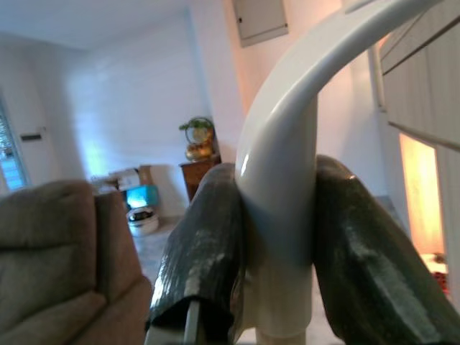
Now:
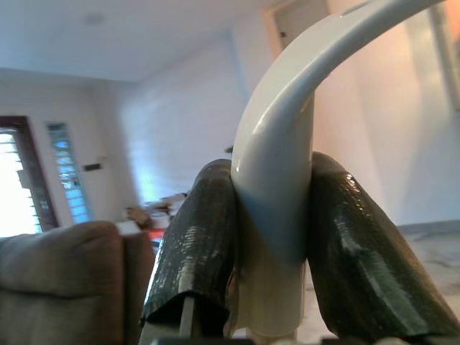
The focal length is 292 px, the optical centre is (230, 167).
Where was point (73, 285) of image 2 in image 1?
[49, 236]
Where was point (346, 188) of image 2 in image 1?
on the gripper
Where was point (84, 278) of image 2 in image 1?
[60, 229]
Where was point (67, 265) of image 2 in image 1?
[43, 218]
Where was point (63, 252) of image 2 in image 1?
[39, 206]
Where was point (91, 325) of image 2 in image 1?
[68, 270]
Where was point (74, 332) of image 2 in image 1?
[51, 276]
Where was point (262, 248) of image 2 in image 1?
on the gripper
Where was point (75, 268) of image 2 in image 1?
[51, 220]
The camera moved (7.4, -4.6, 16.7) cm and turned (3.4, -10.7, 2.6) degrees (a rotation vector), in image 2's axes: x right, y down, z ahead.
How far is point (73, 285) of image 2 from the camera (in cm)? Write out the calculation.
Same point in image 1: (49, 236)
Lens distortion: small
With the camera's turn undone = (49, 236) rotated by (-3.4, 10.7, -2.6) degrees = (119, 254)
Disparity in x = 119 - 73 = 46 px
Pixels from centre = 119 - 230 = -111 px
Depth = (focal length · move right - pixels from centre · move ahead) / disparity = (292 · 7.4 - (-111) · 16.7) / 46 = (2160.8 - (-1853.7)) / 46 = 4014.5 / 46 = 87.3 cm
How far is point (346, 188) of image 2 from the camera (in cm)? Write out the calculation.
Same point in image 1: it moves with the camera, so can't triangulate
Depth ≈ 6.7 cm
